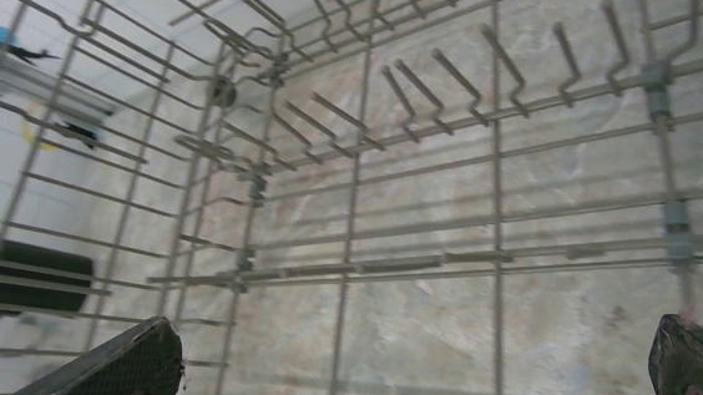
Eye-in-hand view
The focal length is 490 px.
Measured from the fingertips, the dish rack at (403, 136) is 0.284 metres away.
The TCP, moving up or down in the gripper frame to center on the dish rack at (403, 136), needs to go 0.071 metres down.
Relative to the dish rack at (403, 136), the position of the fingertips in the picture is lower.
